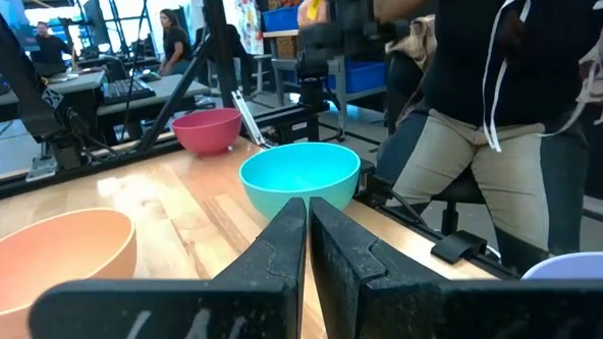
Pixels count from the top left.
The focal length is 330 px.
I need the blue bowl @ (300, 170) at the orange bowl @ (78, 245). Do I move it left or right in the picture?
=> Left
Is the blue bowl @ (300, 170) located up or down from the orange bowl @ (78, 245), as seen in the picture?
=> Up
